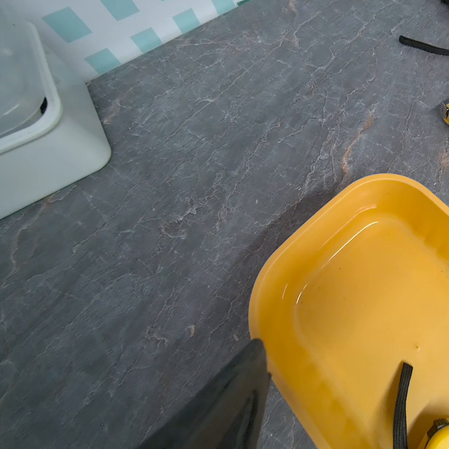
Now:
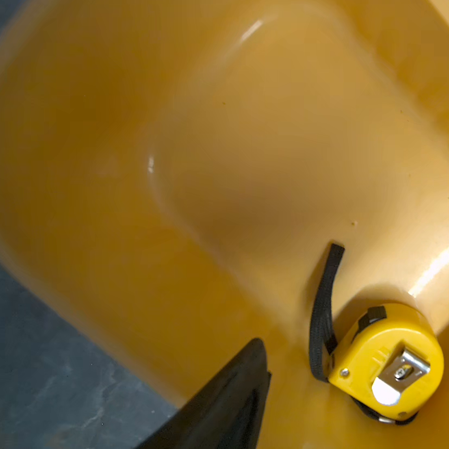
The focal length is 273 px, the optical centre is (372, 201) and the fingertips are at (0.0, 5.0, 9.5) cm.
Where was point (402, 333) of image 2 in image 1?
out of view
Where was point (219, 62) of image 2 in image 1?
[340, 247]
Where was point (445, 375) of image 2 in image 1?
out of view
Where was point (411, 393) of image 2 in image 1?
out of view
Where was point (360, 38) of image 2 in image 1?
[415, 233]
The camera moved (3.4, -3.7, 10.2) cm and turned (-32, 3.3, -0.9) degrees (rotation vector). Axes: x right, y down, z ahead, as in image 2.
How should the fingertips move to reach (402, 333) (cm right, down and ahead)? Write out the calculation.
In image 1: out of view, so can't triangulate
Depth by eye ≈ 15.0 cm
Right of the camera ≈ 1.7 cm
Down from the camera ≈ 6.8 cm
From the fingertips = (right, down, depth) - fingertips = (1.7, 6.8, 15.0) - (0.0, 5.0, 9.5) = (1.7, 1.8, 5.5) cm
If I closed now, would that point be between the fingertips? no
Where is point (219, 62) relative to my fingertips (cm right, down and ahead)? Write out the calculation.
In image 1: (340, 247)
Lens distortion: small
Corrected for the turn = (340, 247) rotated by (32, -3.3, 0.9) degrees = (321, 87)
Shift in x = 321 - 219 = 102 px
Pixels from centre = 321 - 372 = -51 px
Depth = (focal length * move right - pixels from centre * move ahead) / shift = (273 * 3.4 - (-51) * 10.2) / 102 = (928.2 - (-520.2)) / 102 = 1448.4 / 102 = 14.2 cm
Right of the camera ≈ -8.0 cm
Down from the camera ≈ -6.8 cm
From the fingertips = (right, down, depth) - fingertips = (-8.0, -6.8, 14.2) - (0.0, 5.0, 9.5) = (-8.0, -11.8, 4.7) cm
If I closed now, would that point be between the fingertips? no
